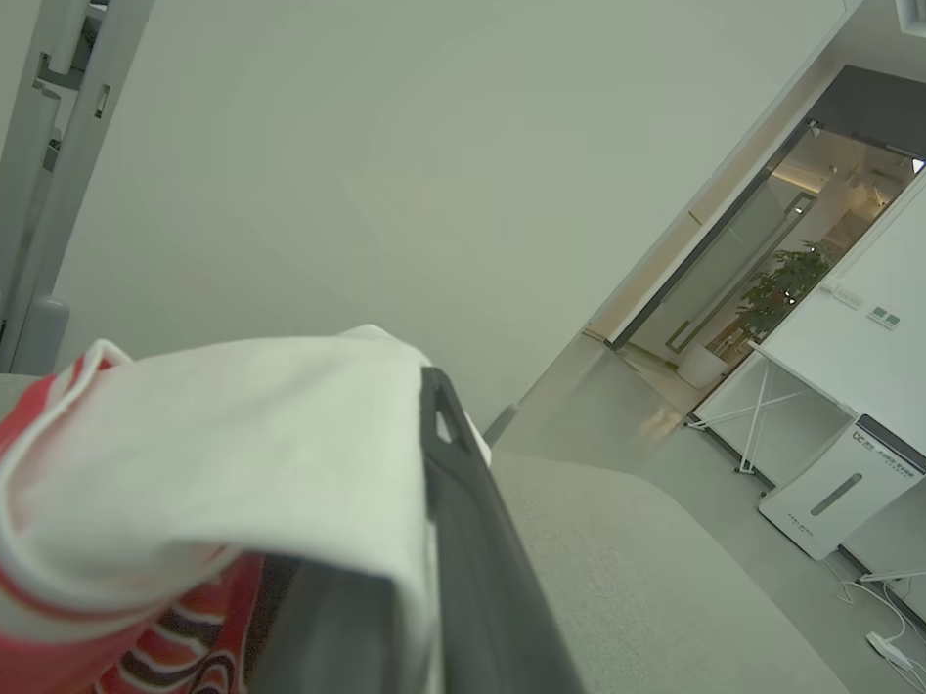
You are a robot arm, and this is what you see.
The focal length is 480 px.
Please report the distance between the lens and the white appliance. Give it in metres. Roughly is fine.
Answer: 2.1
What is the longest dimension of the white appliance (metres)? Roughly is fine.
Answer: 0.6
